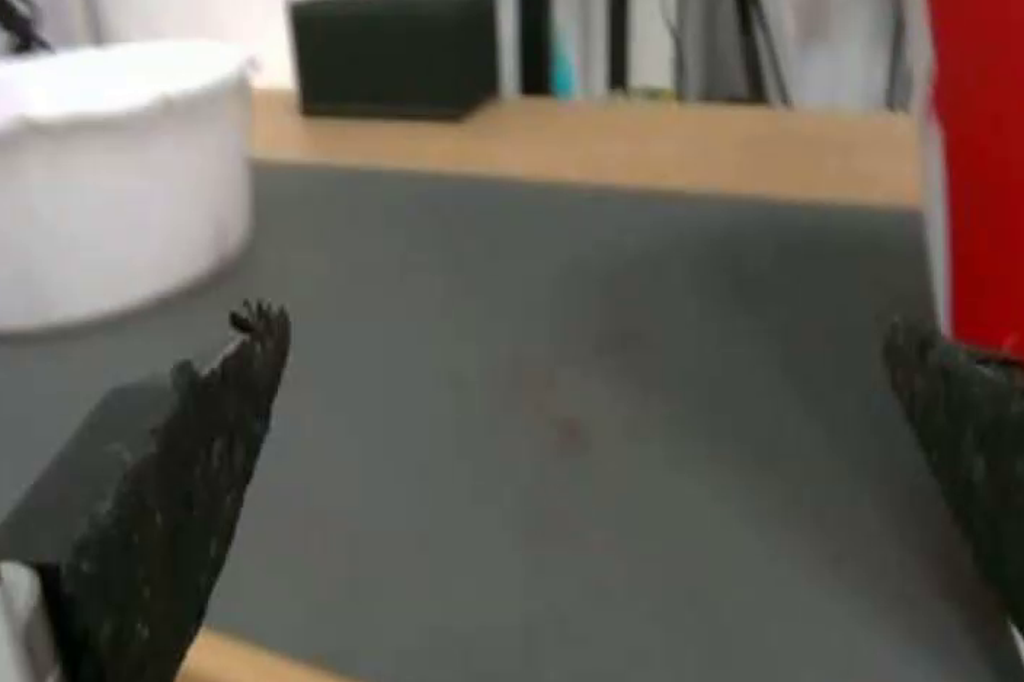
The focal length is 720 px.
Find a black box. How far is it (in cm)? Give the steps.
Position in the image: (378, 51)
Opposite edges: (296, 53), (496, 53)
Size in the image = 496 - 296 = 200 px
Real size ≈ 21.8 cm
Depth = focal length × real size / size in the image = 720 × 21.8 / 200 = 78.5 cm
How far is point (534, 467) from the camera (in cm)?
29.3
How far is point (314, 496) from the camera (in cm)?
28.6
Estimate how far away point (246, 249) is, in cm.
49.4
